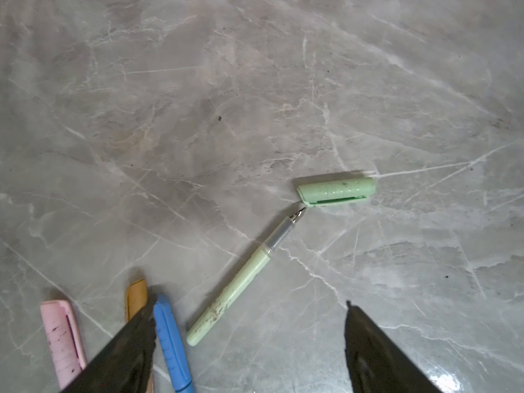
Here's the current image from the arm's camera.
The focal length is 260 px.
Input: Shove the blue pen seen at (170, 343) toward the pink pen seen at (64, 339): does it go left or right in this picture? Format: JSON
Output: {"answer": "left"}
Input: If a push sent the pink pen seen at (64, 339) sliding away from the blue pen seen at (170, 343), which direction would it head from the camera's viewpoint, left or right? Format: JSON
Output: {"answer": "left"}
